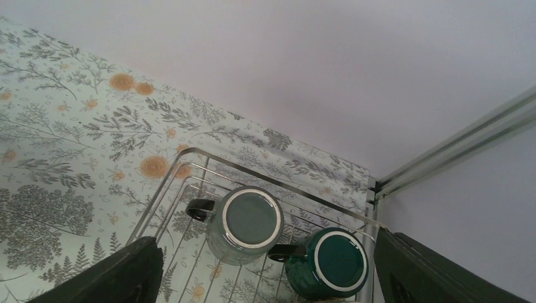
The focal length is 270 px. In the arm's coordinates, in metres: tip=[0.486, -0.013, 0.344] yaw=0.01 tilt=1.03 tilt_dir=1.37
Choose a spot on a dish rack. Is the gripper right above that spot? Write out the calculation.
Dish rack: at (200, 280)
Spot straight below the gripper: (199, 300)
Offset right in the image ~ -0.002 m
Offset up in the image ~ 0.024 m
Image right, in the arm's axes = (cos(yaw), sin(yaw)) = (cos(0.01), sin(0.01)) = (1.000, 0.010)
Image up, in the arm's axes = (-sin(yaw), cos(yaw)) = (-0.010, 1.000)
Move = offset right * image right + offset up * image up = -0.002 * (1.000, 0.010) + 0.024 * (-0.010, 1.000) = (-0.002, 0.024) m
Target = tip + move = (0.486, -0.013) + (-0.002, 0.024) = (0.484, 0.011) m
Length of the move = sqrt((-0.002)**2 + 0.024**2) = 0.024 m
Lined up (within 0.02 m)? 0.024 >= 0.02, so no
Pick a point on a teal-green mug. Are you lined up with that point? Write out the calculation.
Teal-green mug: at (326, 262)
Spot straight below the gripper: (199, 300)
Offset right in the image ~ 0.135 m
Offset up in the image ~ 0.038 m
Image right, in the arm's axes = (cos(yaw), sin(yaw)) = (cos(0.01), sin(0.01)) = (1.000, 0.010)
Image up, in the arm's axes = (-sin(yaw), cos(yaw)) = (-0.010, 1.000)
Move = offset right * image right + offset up * image up = 0.135 * (1.000, 0.010) + 0.038 * (-0.010, 1.000) = (0.135, 0.039) m
Target = tip + move = (0.486, -0.013) + (0.135, 0.039) = (0.621, 0.026) m
Length of the move = sqrt(0.135**2 + 0.039**2) = 0.141 m
Lined up (within 0.02 m)? 0.141 >= 0.02, so no
